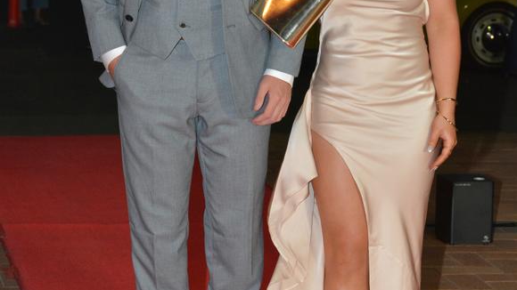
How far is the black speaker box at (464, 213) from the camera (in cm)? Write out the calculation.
Opposite edges: (464, 173), (464, 245)
True size ≈ 36.0 cm
Apparent size = 245 − 173 = 72 px
Focal length ≈ 1320 px
Distance from the camera = focal length × true size / apparent size = 1320 × 36.0 / 72 = 660.0 cm
